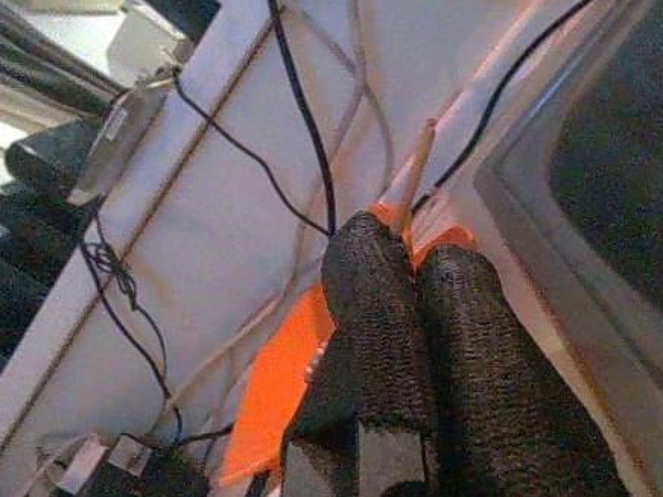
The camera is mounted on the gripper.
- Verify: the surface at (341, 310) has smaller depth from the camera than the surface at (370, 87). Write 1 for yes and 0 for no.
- 1
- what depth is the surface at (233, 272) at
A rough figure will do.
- 570 mm
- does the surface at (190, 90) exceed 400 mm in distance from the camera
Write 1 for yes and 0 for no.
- 1
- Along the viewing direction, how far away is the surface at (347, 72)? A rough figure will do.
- 497 mm
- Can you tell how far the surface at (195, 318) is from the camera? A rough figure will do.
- 594 mm
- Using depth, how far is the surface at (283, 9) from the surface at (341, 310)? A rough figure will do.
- 440 mm
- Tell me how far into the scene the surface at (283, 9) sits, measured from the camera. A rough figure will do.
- 473 mm
